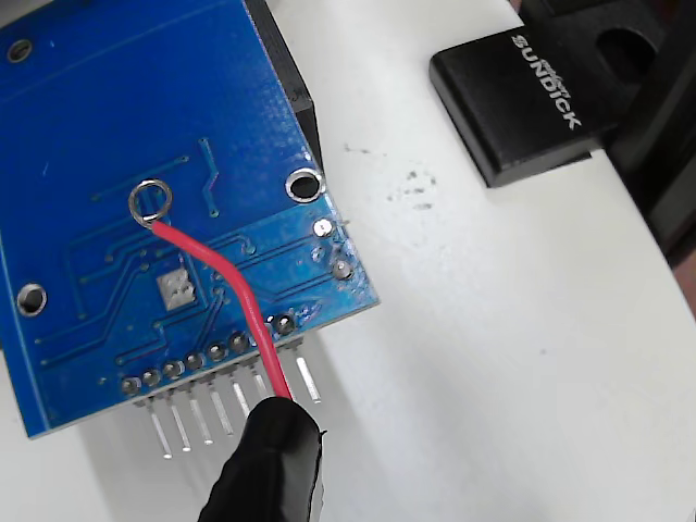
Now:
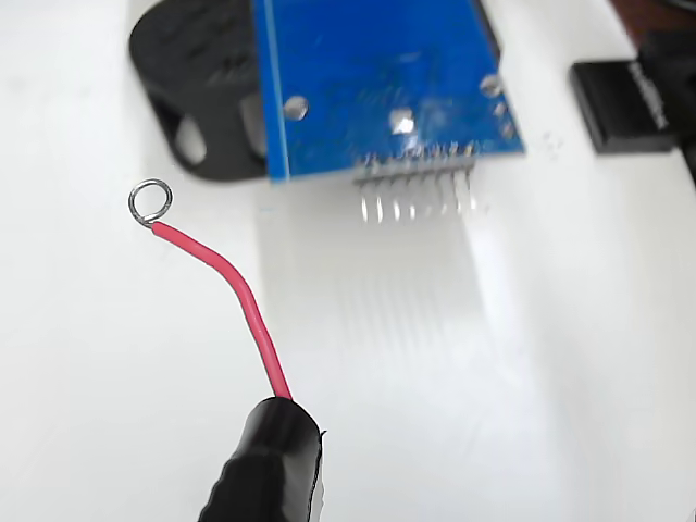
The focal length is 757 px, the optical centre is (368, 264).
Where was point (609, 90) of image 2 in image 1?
[490, 88]
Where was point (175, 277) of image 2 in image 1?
out of view
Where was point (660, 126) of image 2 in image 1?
[571, 126]
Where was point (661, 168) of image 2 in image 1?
[585, 180]
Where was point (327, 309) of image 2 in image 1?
[176, 492]
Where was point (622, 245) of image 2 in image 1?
[547, 312]
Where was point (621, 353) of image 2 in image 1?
[570, 466]
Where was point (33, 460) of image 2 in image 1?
out of view
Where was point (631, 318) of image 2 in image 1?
[576, 413]
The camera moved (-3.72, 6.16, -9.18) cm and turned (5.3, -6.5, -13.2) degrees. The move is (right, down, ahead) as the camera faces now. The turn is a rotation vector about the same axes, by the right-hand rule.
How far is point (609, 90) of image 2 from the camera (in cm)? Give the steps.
Same point in image 1: (490, 88)
Lens distortion: too large to triangulate
Estimated depth ≈ 34.2 cm
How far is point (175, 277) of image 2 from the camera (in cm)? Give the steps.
Same point in image 1: out of view, so can't triangulate
Estimated depth ≈ 32.3 cm
